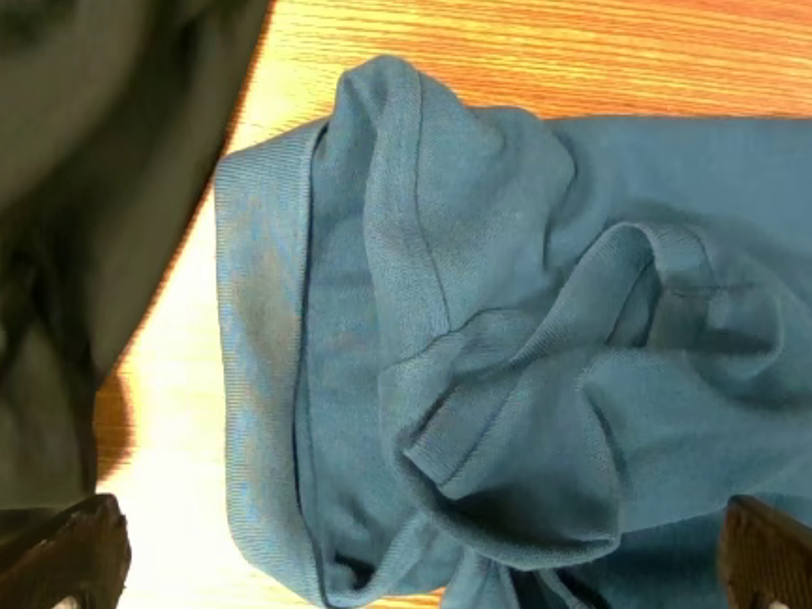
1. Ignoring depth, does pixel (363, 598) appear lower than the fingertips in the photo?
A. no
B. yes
B
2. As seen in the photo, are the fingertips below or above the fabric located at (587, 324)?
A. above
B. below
B
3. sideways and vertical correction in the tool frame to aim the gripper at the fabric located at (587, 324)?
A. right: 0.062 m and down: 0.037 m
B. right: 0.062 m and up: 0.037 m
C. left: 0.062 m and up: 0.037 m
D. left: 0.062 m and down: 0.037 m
A
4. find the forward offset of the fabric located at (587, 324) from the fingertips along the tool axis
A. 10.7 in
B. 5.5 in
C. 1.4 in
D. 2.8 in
B
